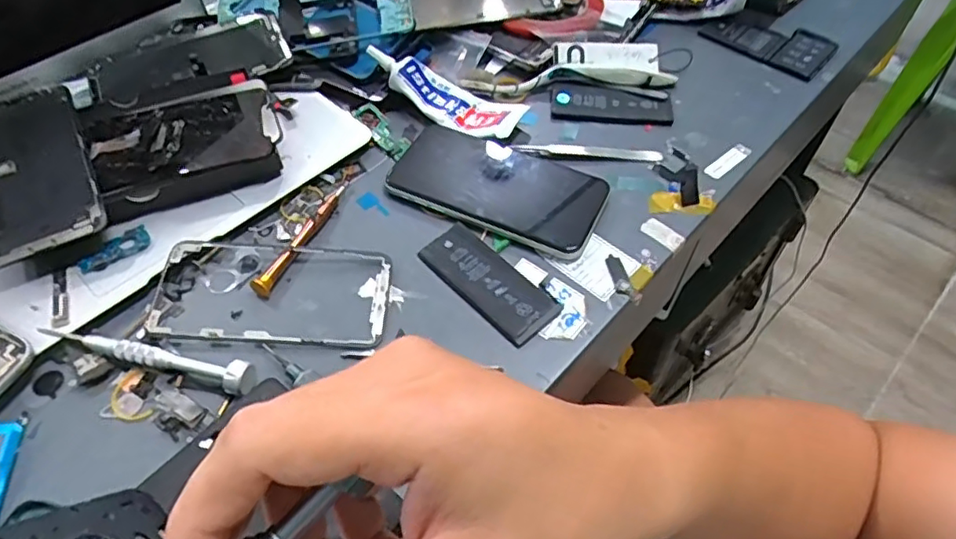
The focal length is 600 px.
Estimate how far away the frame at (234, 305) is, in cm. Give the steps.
Edges: (155, 289), (389, 300)
True span across the view ~ 14.6 cm
Apparent span = sqrt((389 - 155)**2 + (300 - 289)**2) = 234 px
Distance from the camera = focal length * true span / apparent span = 600 * 14.6 / 234 = 37.4 cm
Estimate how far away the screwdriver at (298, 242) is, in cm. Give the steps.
Edges: (345, 182), (257, 296)
True span across the view ~ 9.6 cm
Apparent span = sqrt((345 - 257)**2 + (296 - 182)**2) = 144 px
Distance from the camera = focal length * true span / apparent span = 600 * 9.6 / 144 = 40.0 cm
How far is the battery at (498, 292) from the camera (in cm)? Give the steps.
Edges: (438, 236), (542, 330)
True span across the view ~ 8.8 cm
Apparent span = sqrt((542 - 438)**2 + (330 - 236)**2) = 140 px
Distance from the camera = focal length * true span / apparent span = 600 * 8.8 / 140 = 37.7 cm
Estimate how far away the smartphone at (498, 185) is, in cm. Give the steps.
Edges: (404, 152), (596, 225)
True span across the view ~ 14.6 cm
Apparent span = sqrt((596 - 404)**2 + (225 - 152)**2) = 205 px
Distance from the camera = focal length * true span / apparent span = 600 * 14.6 / 205 = 42.7 cm
